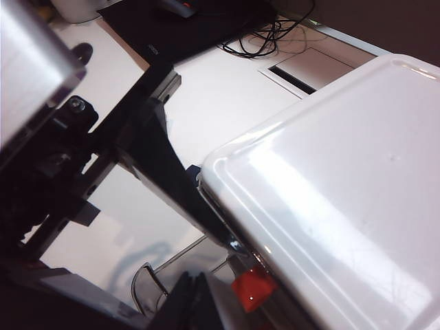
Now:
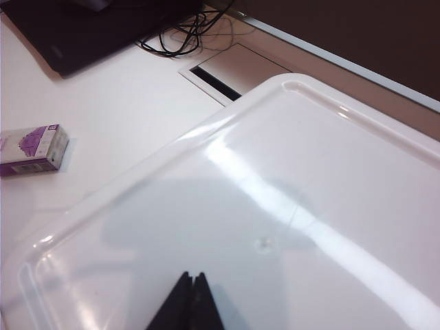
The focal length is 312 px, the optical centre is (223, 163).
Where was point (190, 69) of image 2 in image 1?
[269, 68]
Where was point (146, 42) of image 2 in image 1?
[228, 45]
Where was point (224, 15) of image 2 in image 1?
[298, 24]
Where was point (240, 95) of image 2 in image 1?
[315, 90]
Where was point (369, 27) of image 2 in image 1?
out of view
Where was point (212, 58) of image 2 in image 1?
[288, 60]
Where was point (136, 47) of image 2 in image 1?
[218, 49]
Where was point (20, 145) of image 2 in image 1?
hidden
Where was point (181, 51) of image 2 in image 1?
[260, 53]
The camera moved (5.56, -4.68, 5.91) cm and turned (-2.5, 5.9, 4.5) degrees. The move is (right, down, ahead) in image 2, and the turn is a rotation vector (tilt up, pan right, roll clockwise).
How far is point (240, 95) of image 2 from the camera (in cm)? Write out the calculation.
Same point in image 1: (315, 90)
Lens distortion: small
With the camera's turn undone = (315, 90) rotated by (2.5, -5.9, -4.5) degrees = (275, 72)
Parallax in x = 275 - 240 = 35 px
Pixels from centre = 275 - 223 = 52 px
Depth = (focal length × move right - pixels from centre × move ahead) / parallax = (312 × 5.56 - 52 × 5.91) / 35 = (1734.72 - 307.32) / 35 = 1427.4 / 35 = 40.8 cm
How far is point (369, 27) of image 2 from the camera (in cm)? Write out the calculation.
Same point in image 1: out of view, so can't triangulate
Estimated depth ≈ 33.9 cm
